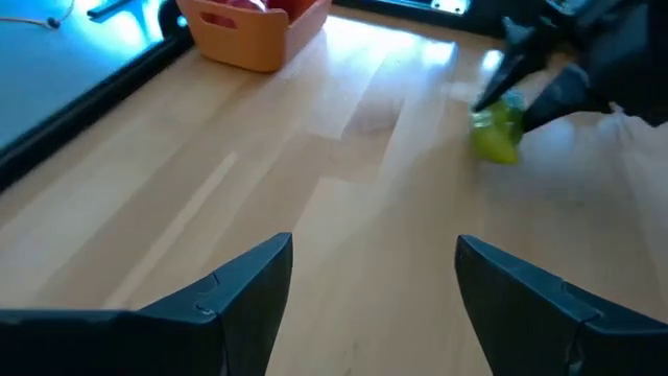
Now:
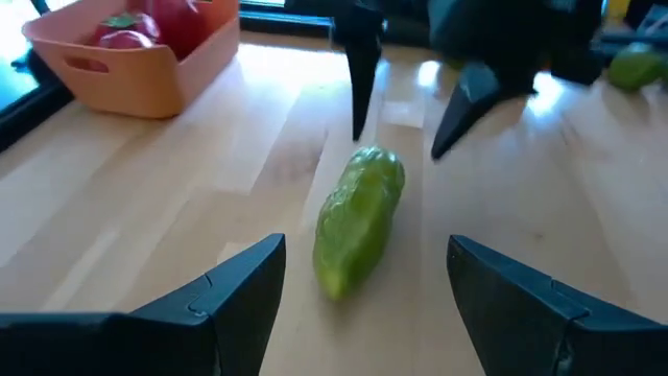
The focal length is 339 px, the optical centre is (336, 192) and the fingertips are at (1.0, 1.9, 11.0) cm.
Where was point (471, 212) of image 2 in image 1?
[517, 184]
